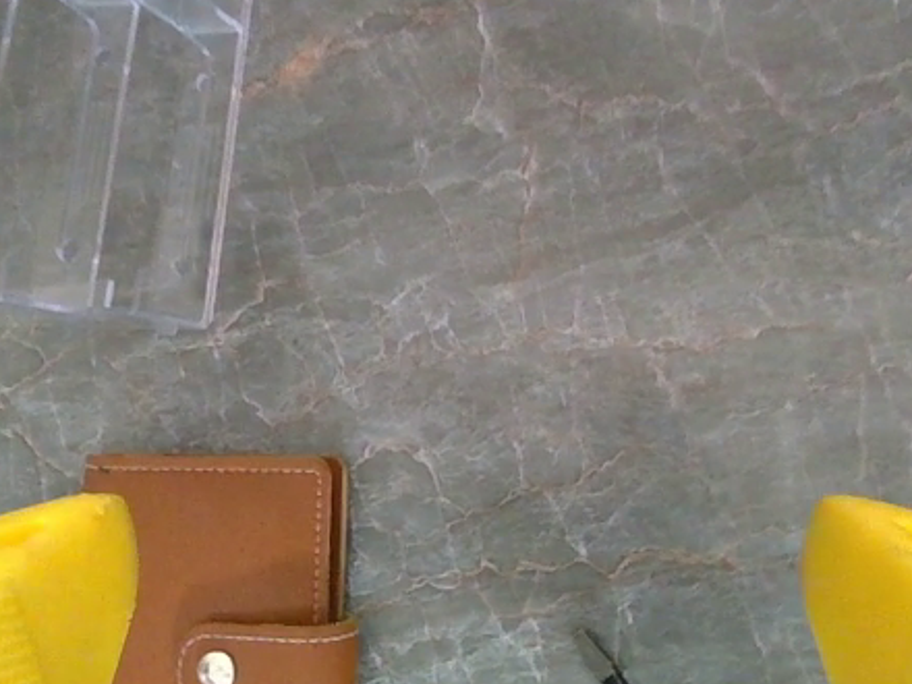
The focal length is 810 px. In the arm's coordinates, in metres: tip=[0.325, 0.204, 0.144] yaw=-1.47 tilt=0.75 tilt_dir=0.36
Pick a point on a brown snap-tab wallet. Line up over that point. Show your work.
Brown snap-tab wallet: at (220, 591)
Where the gripper would land: (585, 487)
Error right in the image ~ -0.094 m
Error up in the image ~ -0.027 m
Image right, in the arm's axes = (cos(yaw), sin(yaw)) = (cos(-1.47), sin(-1.47)) = (0.101, -0.995)
Image up, in the arm's axes = (-sin(yaw), cos(yaw)) = (0.995, 0.101)
Move = error right * image right + error up * image up = -0.094 * (0.101, -0.995) + (-0.027) * (0.995, 0.101) = (-0.036, 0.091) m
Target = tip + move = (0.325, 0.204) + (-0.036, 0.091) = (0.289, 0.295) m
Length of the move = sqrt((-0.036)**2 + 0.091**2) = 0.098 m
Already lined up (within 0.02 m)? 0.098 >= 0.02, so no
